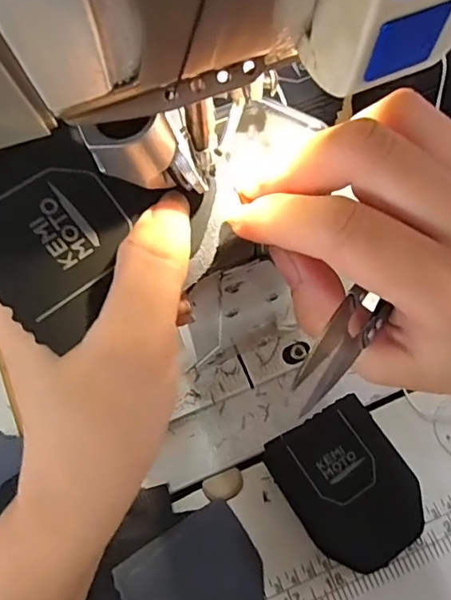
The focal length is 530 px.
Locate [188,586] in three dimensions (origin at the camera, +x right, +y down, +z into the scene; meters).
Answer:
(-0.020, 0.157, 0.291)

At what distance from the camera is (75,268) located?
0.17m

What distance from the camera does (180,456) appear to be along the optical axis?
325mm

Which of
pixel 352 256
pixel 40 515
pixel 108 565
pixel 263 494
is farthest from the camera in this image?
pixel 263 494

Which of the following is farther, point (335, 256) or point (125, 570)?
point (125, 570)

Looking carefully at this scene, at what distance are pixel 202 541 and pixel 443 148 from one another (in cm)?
24.6

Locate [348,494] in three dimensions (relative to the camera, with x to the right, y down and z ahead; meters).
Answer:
(0.065, 0.102, 0.276)

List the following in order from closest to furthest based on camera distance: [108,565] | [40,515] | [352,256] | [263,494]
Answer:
[352,256], [40,515], [108,565], [263,494]

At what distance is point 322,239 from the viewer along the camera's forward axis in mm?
144

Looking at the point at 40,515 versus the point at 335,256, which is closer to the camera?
the point at 335,256

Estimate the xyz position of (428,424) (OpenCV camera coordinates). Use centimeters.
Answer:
(12.6, 7.8, 32.5)

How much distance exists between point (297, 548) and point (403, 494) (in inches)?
2.75

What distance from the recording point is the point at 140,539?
0.971 feet

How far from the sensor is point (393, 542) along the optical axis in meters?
0.27

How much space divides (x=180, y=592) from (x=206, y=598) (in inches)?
0.58

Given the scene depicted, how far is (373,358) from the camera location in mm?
175

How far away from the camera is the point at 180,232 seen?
168 millimetres

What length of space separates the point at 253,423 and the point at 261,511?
0.169ft

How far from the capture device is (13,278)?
0.518 ft

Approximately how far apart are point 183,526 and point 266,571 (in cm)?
5.3

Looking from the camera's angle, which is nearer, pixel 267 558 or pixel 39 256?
pixel 39 256

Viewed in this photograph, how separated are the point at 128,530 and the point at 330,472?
11.6 centimetres

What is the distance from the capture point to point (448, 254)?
0.14m
